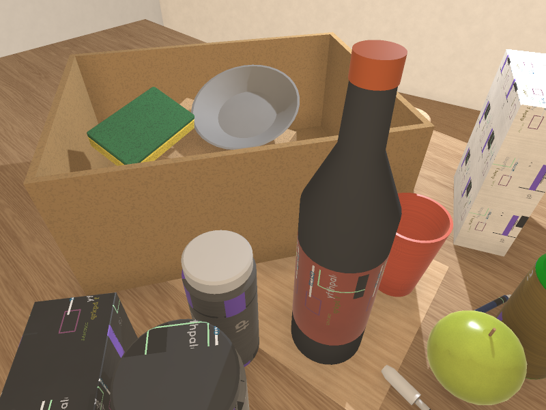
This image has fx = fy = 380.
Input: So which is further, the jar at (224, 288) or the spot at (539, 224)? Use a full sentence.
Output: Between the jar at (224, 288) and the spot at (539, 224), the more distant from the lens is the spot at (539, 224).
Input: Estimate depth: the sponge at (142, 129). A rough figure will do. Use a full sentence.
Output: The sponge at (142, 129) is at a depth of 18 inches.
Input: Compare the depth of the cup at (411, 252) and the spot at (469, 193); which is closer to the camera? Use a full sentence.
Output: Measured from the camera, the closer of the cup at (411, 252) and the spot at (469, 193) is the cup at (411, 252).
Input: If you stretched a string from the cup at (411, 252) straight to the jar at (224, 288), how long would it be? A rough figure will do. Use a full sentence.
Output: The distance separating the cup at (411, 252) and the jar at (224, 288) is roughly 8 inches.
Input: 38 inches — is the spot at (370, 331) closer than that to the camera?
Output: yes
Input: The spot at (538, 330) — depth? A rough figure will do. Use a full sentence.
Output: The spot at (538, 330) lies at roughly 13 inches from the camera.
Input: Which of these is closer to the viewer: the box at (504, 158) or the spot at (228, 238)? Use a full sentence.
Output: Of the two, the box at (504, 158) and the spot at (228, 238), the one nearest the camera is the spot at (228, 238).
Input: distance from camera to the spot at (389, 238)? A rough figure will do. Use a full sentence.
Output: The spot at (389, 238) sits 11 inches from the camera.
